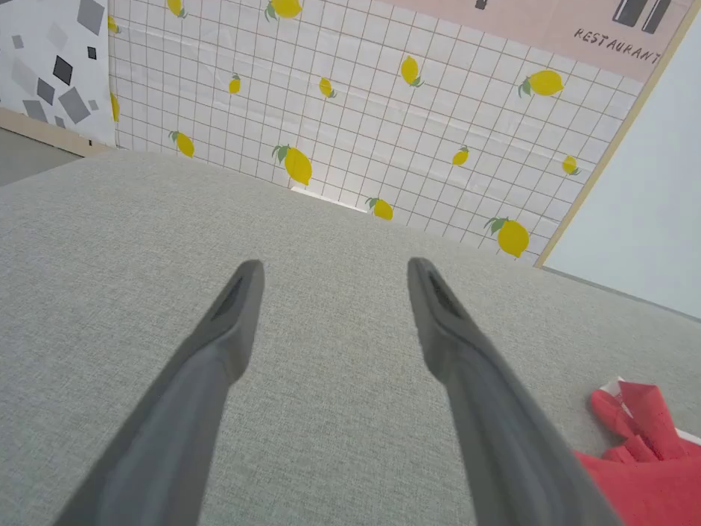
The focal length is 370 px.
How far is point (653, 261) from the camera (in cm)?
97.2
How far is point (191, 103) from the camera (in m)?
0.927
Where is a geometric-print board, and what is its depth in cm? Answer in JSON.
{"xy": [380, 137], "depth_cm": 85.3}
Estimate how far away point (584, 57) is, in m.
0.689
